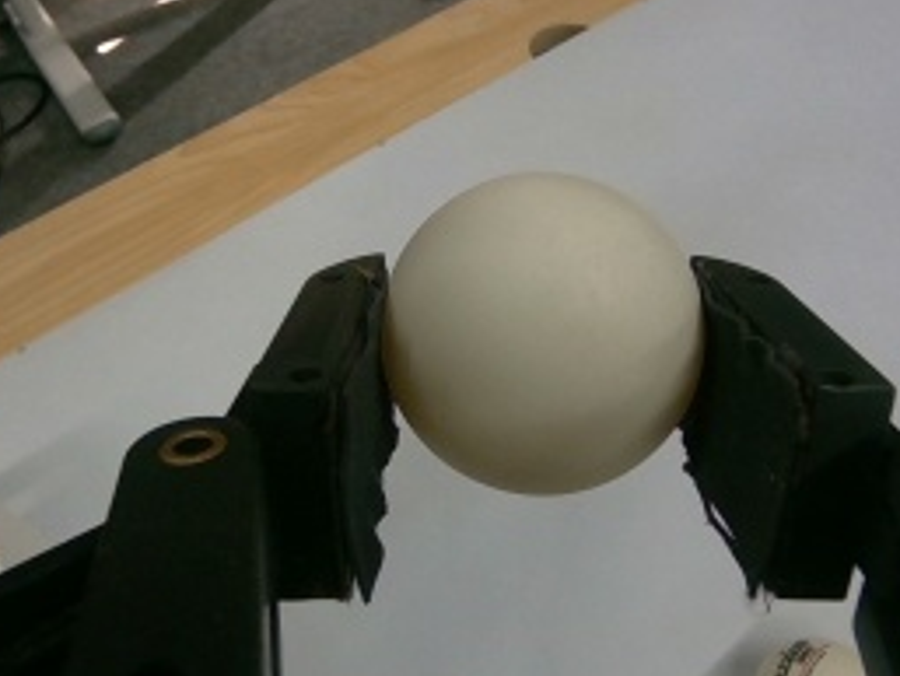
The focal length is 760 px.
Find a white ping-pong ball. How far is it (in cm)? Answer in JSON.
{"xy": [506, 415], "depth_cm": 8.6}
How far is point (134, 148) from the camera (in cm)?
134.8
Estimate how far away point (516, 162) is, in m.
0.395
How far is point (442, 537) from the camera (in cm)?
28.3
